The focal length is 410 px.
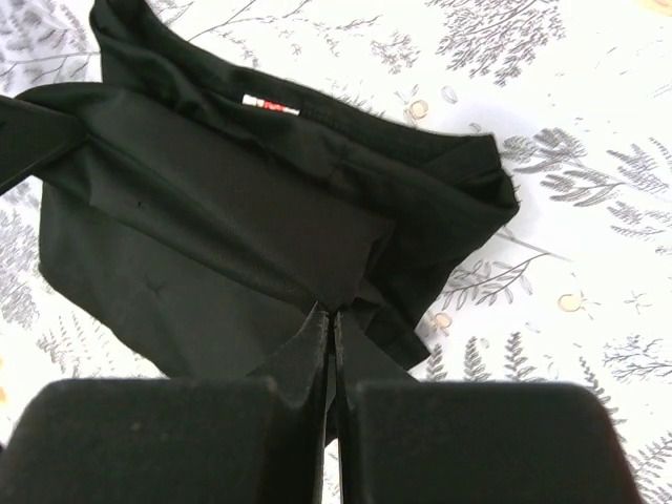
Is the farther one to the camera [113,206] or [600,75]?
[113,206]

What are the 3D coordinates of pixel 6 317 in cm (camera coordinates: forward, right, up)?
(34.5, -27.9, -5.1)

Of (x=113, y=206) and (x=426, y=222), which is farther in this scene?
(x=113, y=206)

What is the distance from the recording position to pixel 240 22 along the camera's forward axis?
8.01 inches

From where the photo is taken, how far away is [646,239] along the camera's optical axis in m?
0.16

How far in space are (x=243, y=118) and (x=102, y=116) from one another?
0.225 feet

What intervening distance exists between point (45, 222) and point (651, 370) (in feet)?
1.05

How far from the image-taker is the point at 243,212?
6.85 inches

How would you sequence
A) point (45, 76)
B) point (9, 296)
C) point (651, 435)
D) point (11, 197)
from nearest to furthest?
point (651, 435) < point (45, 76) < point (11, 197) < point (9, 296)

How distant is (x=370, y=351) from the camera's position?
98 mm

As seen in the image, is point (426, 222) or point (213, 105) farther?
point (213, 105)

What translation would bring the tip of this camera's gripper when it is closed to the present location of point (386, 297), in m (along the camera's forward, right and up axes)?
(0.050, 0.026, -0.001)

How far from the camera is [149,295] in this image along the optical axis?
0.756 ft

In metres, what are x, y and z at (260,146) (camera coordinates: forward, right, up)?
(0.206, -0.038, 0.055)

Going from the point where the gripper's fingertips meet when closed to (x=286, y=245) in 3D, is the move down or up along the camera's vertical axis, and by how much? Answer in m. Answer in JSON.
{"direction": "up", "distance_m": 0.024}

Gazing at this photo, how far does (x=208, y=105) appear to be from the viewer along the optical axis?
8.18 inches

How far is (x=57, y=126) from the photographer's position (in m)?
0.20

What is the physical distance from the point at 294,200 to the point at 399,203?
4.7cm

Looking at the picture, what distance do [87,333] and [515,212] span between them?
306mm

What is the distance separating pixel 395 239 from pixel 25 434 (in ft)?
0.55

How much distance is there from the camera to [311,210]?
0.18 metres

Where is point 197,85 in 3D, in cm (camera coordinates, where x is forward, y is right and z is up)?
(21.1, -7.1, 8.8)

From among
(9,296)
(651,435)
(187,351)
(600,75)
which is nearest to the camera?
(600,75)

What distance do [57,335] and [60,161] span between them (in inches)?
7.12

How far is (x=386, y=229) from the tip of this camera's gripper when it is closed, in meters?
0.05

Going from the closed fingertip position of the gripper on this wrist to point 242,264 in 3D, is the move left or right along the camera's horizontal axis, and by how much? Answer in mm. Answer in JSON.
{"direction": "left", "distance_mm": 40}

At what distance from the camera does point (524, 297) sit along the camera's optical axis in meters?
0.18
